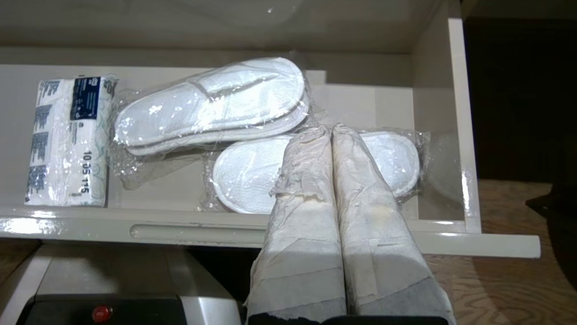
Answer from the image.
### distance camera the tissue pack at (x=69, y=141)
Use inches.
19.4 in

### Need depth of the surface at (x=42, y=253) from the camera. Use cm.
62.6 cm

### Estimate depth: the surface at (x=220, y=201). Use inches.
18.8 in

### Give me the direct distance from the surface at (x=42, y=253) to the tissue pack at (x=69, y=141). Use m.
0.258 m

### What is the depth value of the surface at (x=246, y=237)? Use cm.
31.7 cm

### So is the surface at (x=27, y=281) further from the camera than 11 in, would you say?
Yes

